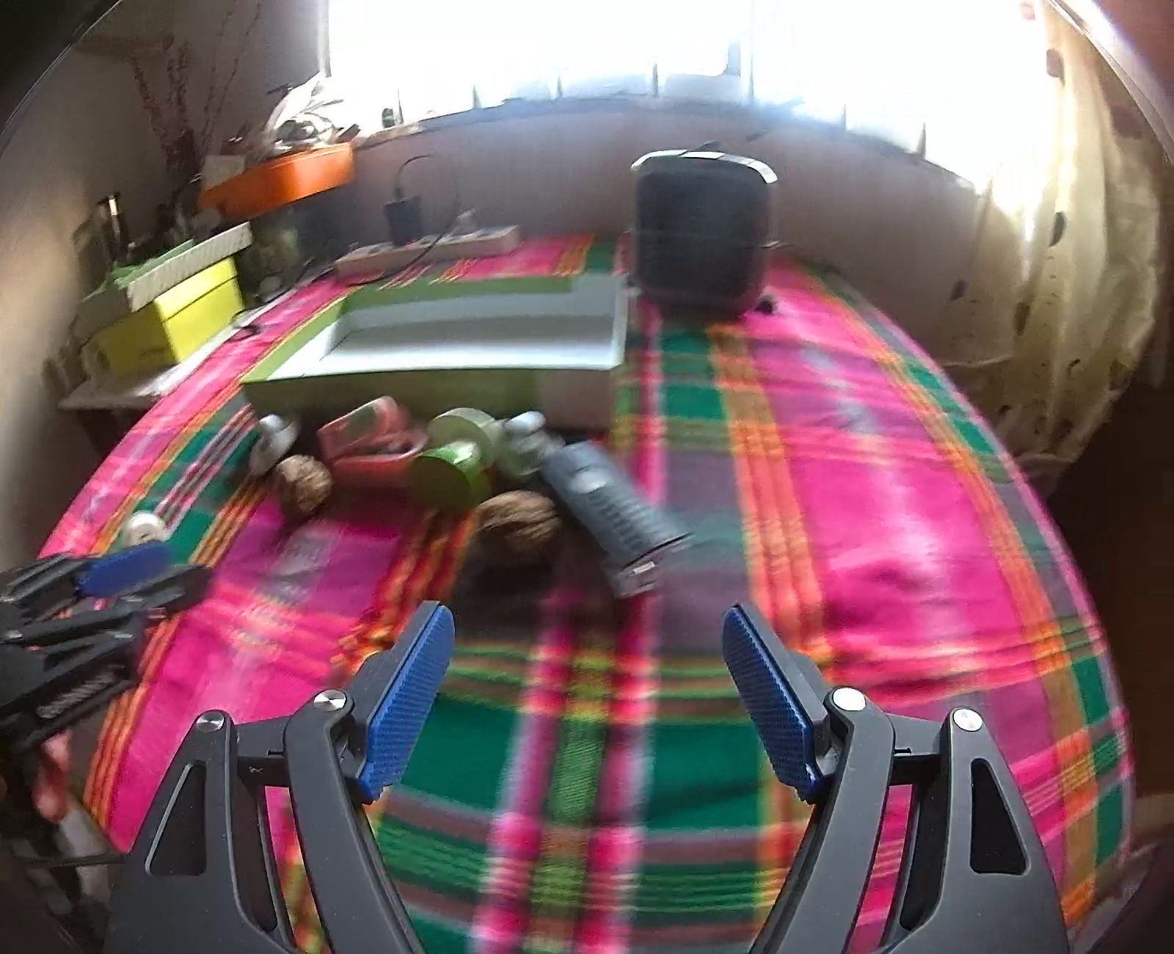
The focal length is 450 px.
width of the walnut at column 519, row 525: 2.9 cm
camera-to-black heater at column 703, row 207 distance: 28.1 cm
3D distance between the walnut at column 519, row 525 and the black heater at column 703, row 207: 28.1 cm
the walnut at column 519, row 525 distance from viewpoint: 15.5 cm
